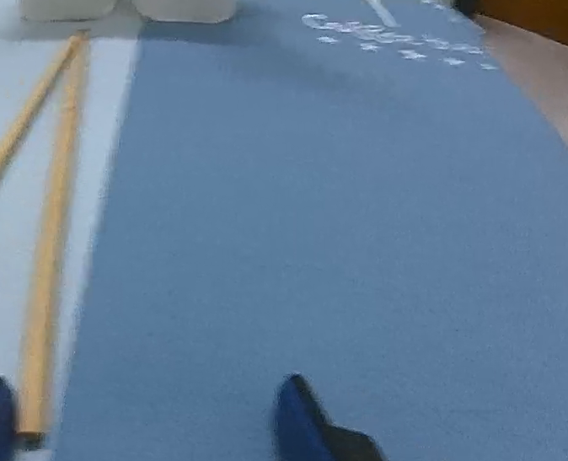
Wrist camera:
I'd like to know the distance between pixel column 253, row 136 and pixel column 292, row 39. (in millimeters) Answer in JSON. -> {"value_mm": 114}
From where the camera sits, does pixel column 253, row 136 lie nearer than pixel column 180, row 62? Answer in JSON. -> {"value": true}
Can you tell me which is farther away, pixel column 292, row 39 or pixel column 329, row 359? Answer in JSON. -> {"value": "pixel column 292, row 39"}
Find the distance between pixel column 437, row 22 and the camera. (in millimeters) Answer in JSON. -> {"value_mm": 373}
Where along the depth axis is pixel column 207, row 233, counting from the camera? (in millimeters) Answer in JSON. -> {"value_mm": 167}
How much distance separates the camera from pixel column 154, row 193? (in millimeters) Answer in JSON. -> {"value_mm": 177}
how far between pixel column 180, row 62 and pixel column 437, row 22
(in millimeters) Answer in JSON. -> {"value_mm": 228}
